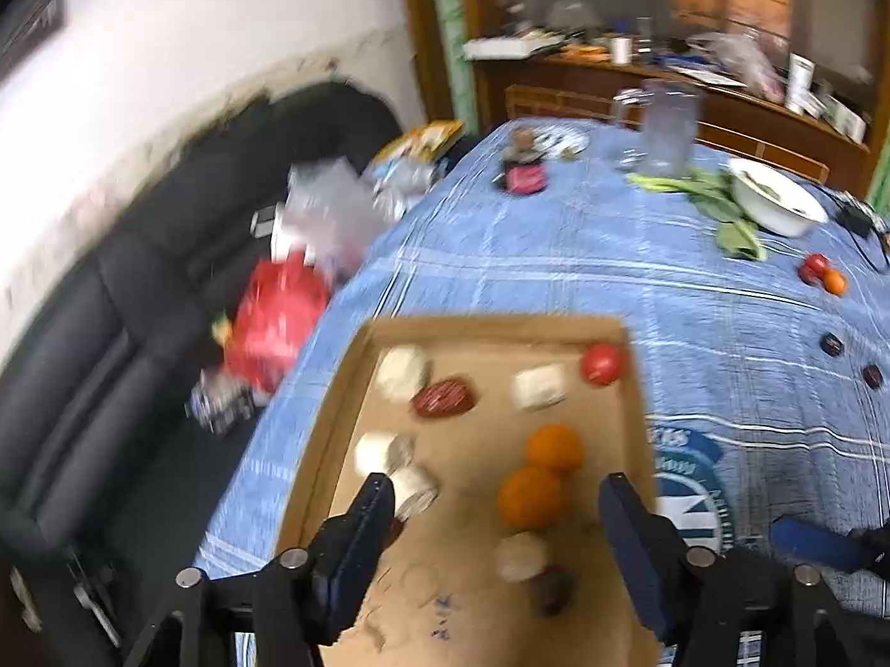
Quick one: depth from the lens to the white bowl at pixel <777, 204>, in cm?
33 cm
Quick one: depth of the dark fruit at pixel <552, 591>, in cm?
19 cm
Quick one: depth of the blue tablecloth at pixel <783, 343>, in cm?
29 cm
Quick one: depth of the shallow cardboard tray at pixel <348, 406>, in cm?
27 cm
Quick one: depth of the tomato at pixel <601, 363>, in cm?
27 cm
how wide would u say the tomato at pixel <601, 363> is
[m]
0.03 m
